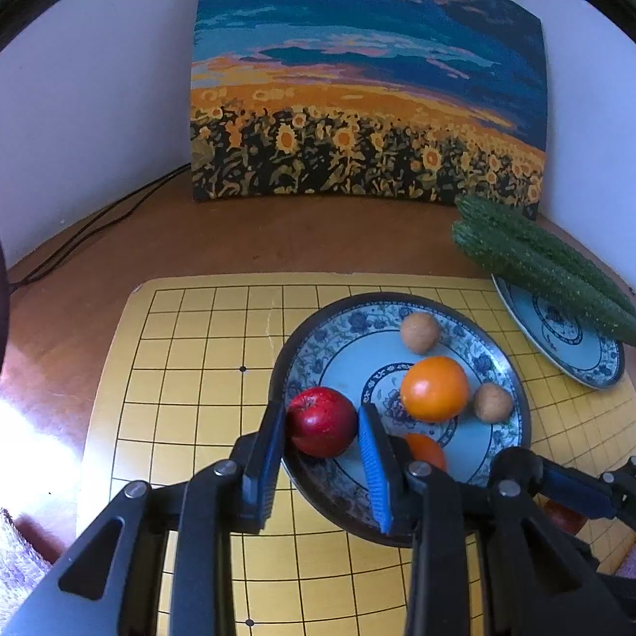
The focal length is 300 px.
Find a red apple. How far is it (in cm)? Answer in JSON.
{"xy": [322, 421], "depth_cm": 11.5}
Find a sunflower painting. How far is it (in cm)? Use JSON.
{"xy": [366, 123], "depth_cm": 26.6}
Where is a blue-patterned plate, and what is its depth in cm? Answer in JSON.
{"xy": [312, 338], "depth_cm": 16.7}
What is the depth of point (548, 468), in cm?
9.8
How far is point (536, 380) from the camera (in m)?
0.175
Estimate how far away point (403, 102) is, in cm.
25.4
